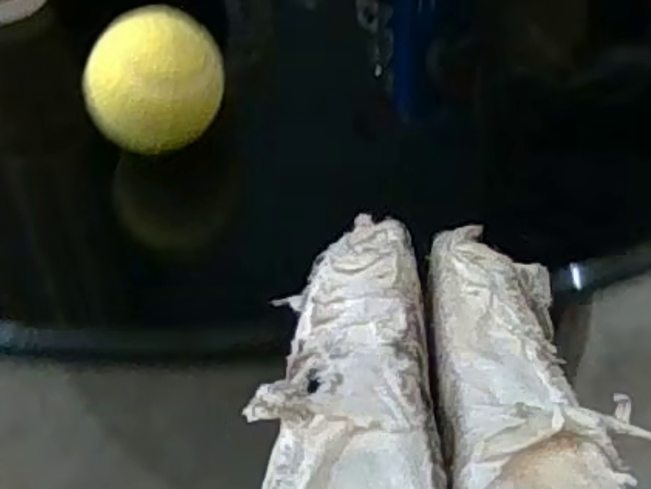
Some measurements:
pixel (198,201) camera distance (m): 0.48
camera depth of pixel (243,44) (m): 0.58
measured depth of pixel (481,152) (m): 0.49
